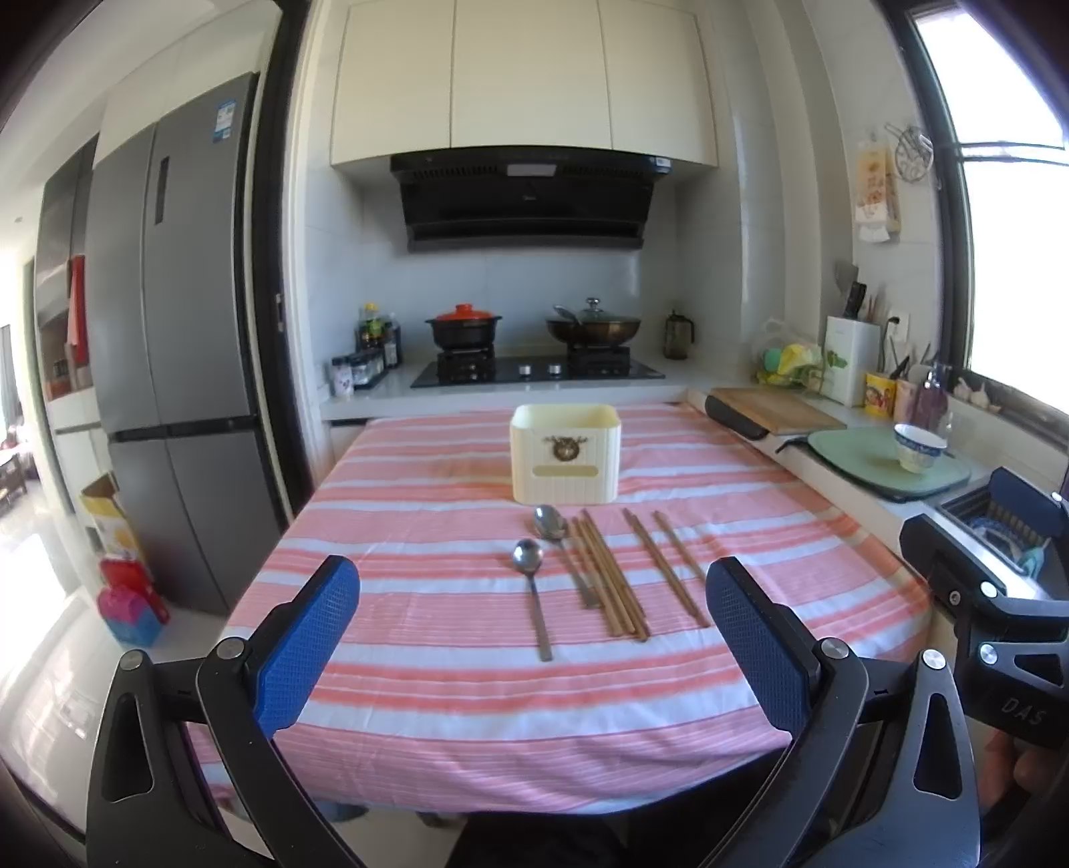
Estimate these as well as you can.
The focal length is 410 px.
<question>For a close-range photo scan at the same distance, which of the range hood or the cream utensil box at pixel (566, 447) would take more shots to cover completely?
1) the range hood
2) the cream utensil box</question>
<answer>1</answer>
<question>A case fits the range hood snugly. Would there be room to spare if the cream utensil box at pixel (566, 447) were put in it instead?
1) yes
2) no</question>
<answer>1</answer>
